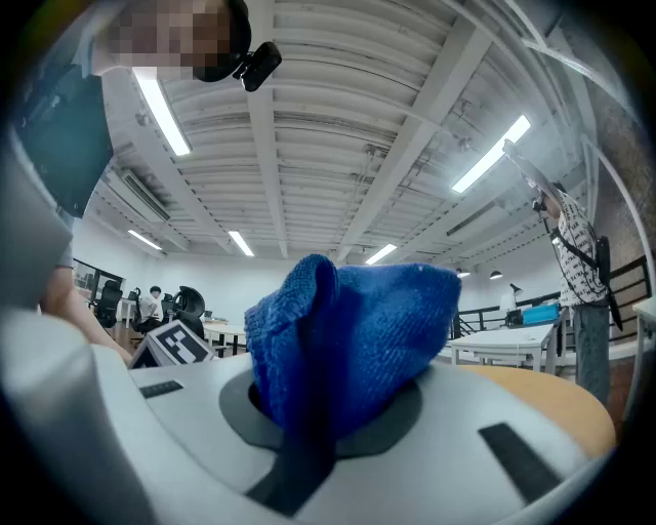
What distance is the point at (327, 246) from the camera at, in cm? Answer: 407.0 cm
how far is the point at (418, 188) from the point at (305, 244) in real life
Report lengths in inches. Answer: 110.5 in
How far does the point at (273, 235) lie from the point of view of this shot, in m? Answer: 3.590 m
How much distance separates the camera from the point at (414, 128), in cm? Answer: 110.5 cm
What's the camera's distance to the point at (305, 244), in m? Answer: 3.946 m
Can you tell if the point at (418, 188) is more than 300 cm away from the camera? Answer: no
